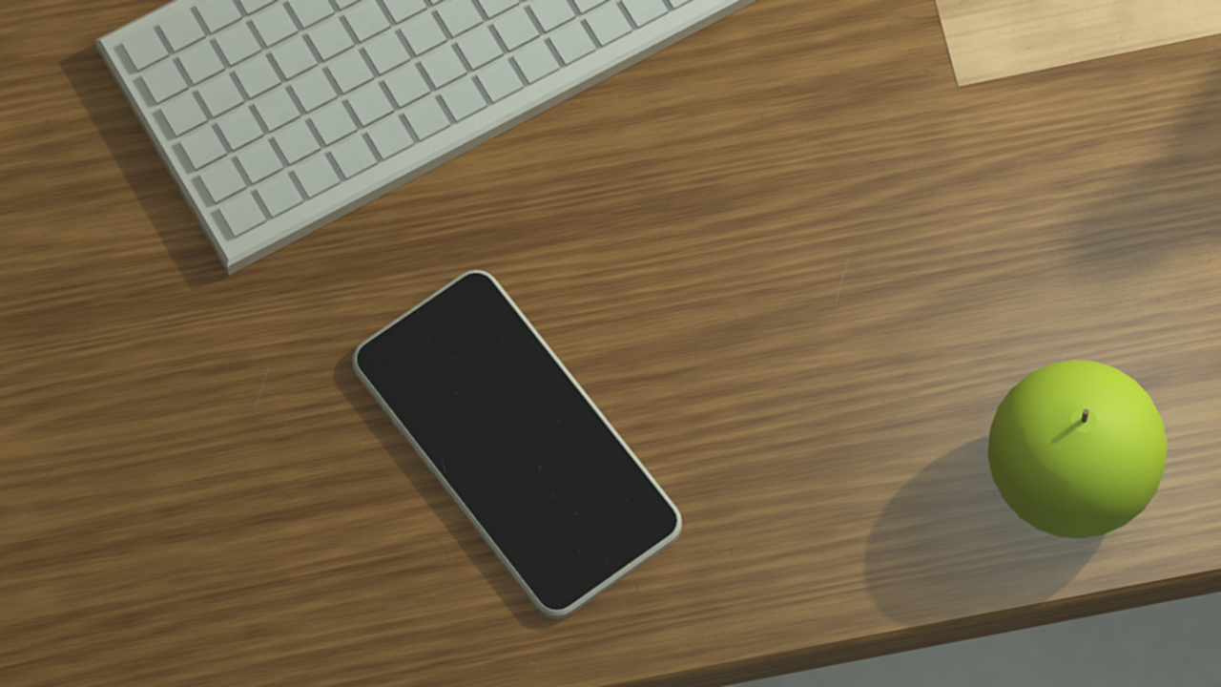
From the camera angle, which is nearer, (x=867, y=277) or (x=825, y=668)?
(x=867, y=277)

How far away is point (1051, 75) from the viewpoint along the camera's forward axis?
7.088 ft

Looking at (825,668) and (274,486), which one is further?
(825,668)

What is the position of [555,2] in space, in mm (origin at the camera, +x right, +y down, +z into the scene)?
(-25, -157, 2158)

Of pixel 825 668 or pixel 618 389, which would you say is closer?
pixel 618 389

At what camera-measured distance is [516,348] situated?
2.105 meters

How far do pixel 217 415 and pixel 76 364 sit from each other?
0.068m

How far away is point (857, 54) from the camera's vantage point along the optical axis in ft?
7.105

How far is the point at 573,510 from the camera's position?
207.6 centimetres

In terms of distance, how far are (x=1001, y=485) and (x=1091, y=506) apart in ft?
0.141

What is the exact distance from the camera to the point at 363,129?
213.9 cm

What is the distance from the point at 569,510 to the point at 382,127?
20.1cm

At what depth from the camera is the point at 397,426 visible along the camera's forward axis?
2094 millimetres

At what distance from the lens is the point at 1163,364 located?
2107 millimetres

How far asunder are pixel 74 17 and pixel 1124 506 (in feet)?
1.771

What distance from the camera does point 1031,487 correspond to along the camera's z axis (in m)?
2.027

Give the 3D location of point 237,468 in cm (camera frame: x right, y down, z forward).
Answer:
(-16.6, 5.5, 209.4)
